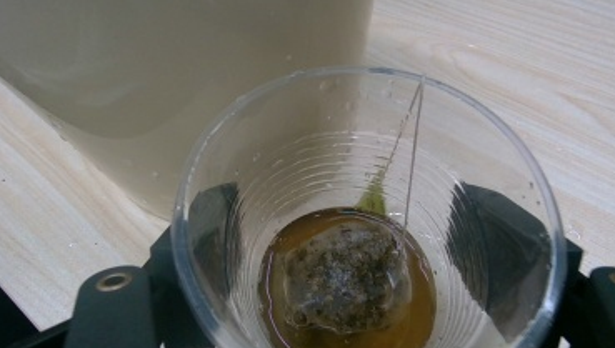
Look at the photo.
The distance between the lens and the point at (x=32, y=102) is 113 millimetres.
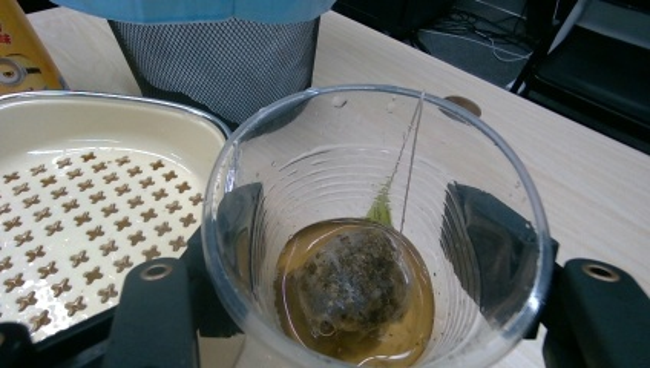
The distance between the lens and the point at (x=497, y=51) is 1863 millimetres.
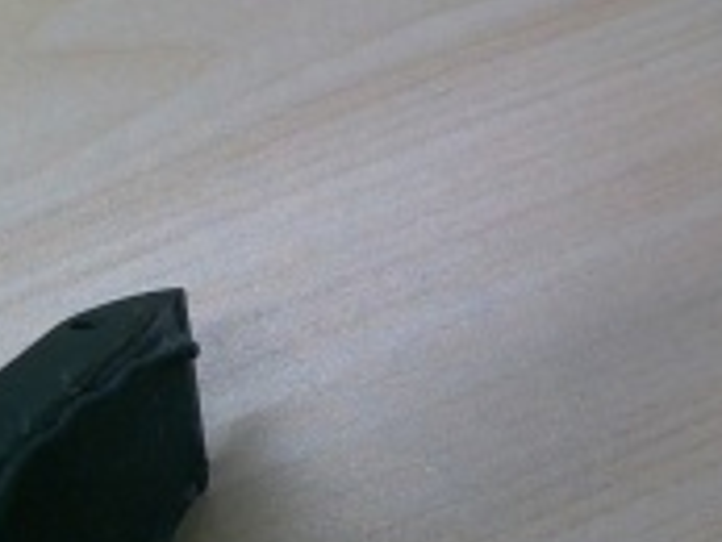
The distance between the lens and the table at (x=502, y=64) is 130 millimetres.
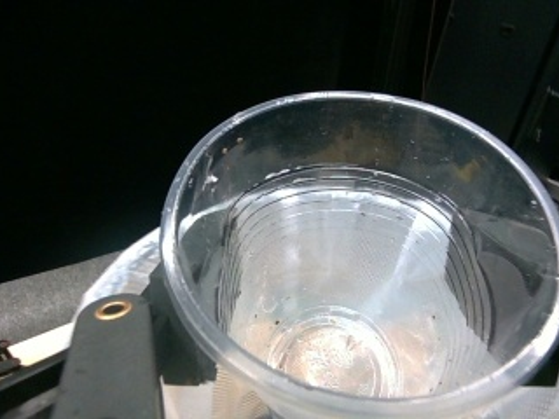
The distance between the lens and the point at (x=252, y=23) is 1034 millimetres.
